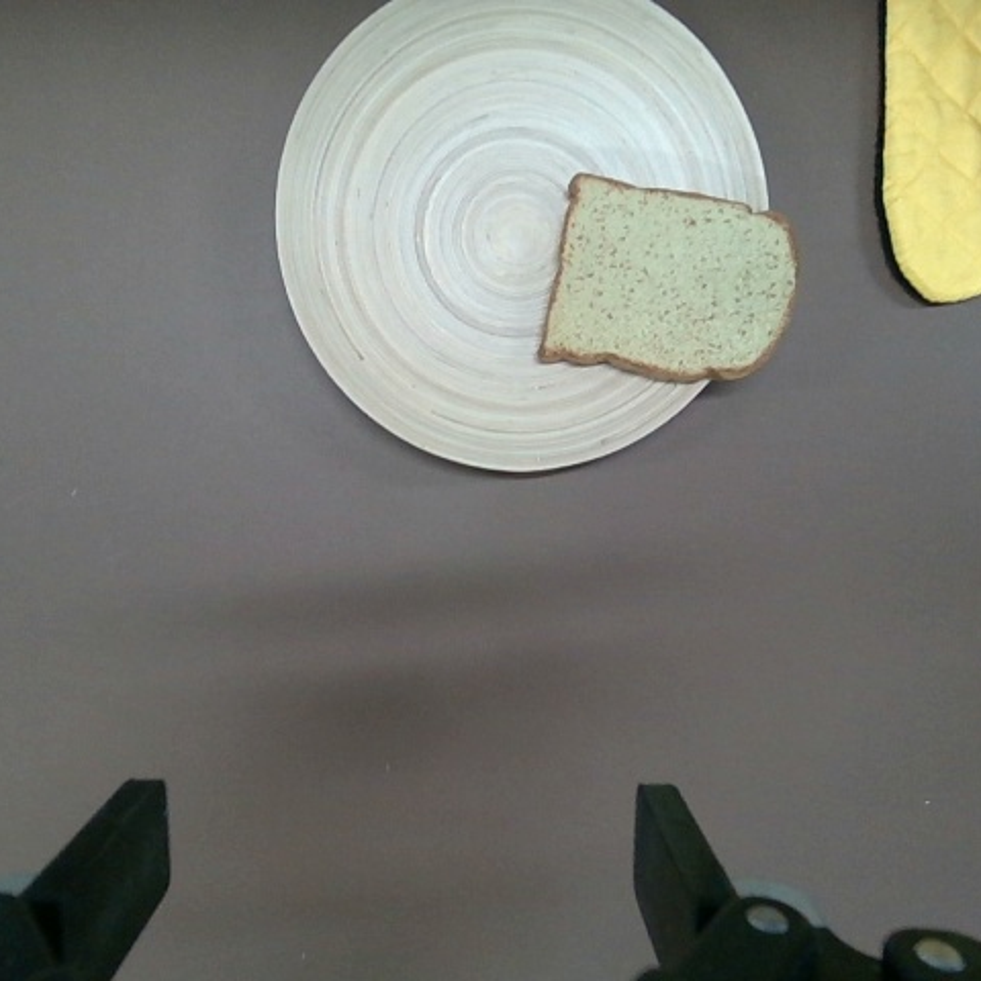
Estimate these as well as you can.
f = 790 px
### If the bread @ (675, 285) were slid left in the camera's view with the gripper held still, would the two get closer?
yes

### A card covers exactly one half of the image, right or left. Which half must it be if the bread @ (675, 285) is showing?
left

